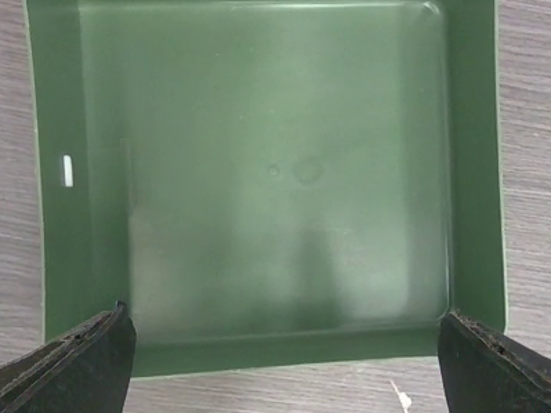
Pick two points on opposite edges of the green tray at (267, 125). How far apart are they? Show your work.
Physical size ~ 19.5 cm
Opposite edges: (40, 156), (498, 142)
Apparent size = sqrt((498 - 40)**2 + (156 - 142)**2) = 458 px
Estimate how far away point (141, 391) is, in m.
0.29
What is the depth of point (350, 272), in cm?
28.9
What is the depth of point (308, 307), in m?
0.29
